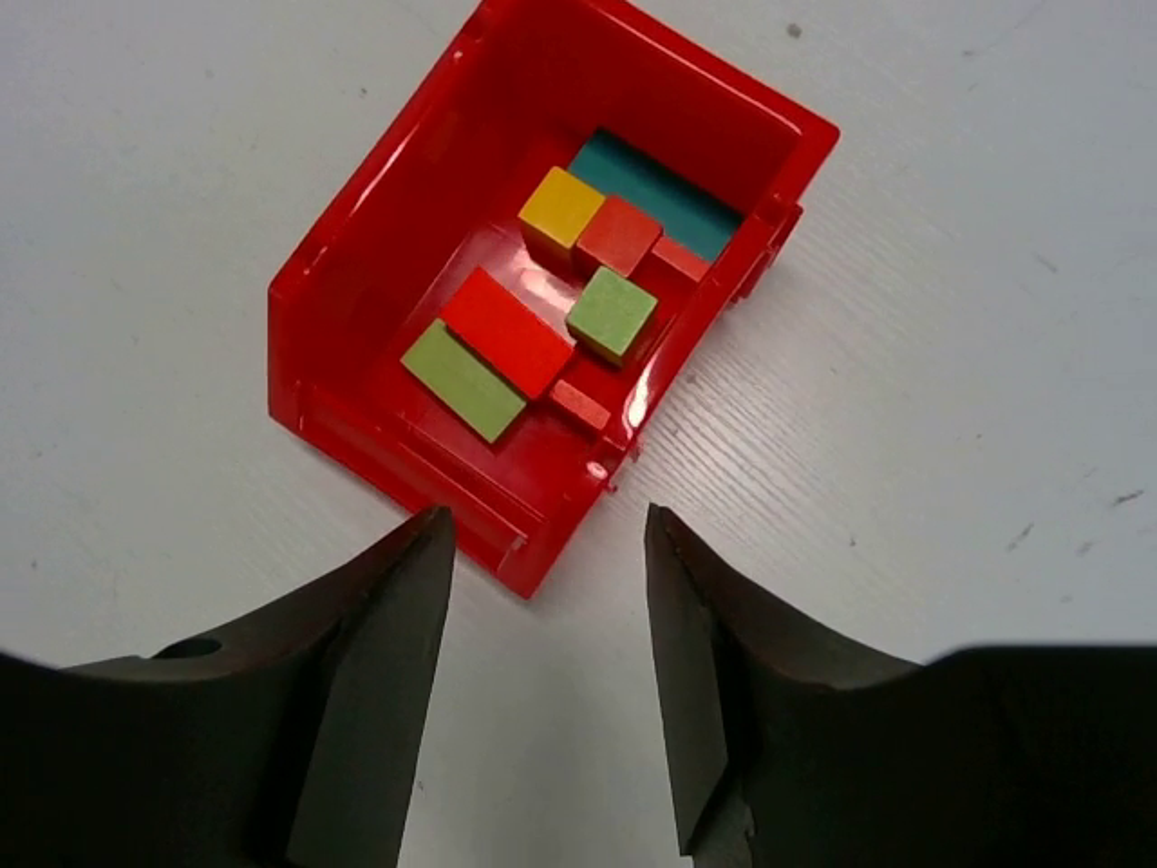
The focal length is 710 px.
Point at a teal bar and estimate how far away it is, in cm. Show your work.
Pixel: (660, 196)
Endpoints: (643, 212), (669, 173)
Size in the image = sqrt((669 - 643)^2 + (212 - 173)^2) = 47 px
Physical size: about 1.9 cm
Depth = focal length * physical size / size in the image = 710 * 1.9 / 47 = 28.7 cm
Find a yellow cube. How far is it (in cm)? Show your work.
Pixel: (563, 207)
Endpoints: (538, 245), (578, 180)
Size in the image = sqrt((578 - 538)^2 + (245 - 180)^2) = 76 px
Physical size: about 2.8 cm
Depth = focal length * physical size / size in the image = 710 * 2.8 / 76 = 26.2 cm
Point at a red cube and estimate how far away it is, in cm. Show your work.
Pixel: (620, 235)
Endpoints: (587, 226), (639, 261)
Size in the image = sqrt((639 - 587)^2 + (261 - 226)^2) = 63 px
Physical size: about 2.4 cm
Depth = focal length * physical size / size in the image = 710 * 2.4 / 63 = 27.0 cm
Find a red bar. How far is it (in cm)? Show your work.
Pixel: (508, 333)
Endpoints: (458, 291), (556, 376)
Size in the image = sqrt((556 - 458)^2 + (376 - 291)^2) = 130 px
Physical size: about 4.9 cm
Depth = focal length * physical size / size in the image = 710 * 4.9 / 130 = 26.8 cm
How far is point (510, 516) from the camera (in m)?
0.247
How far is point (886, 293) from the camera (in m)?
0.286
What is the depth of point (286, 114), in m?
0.305
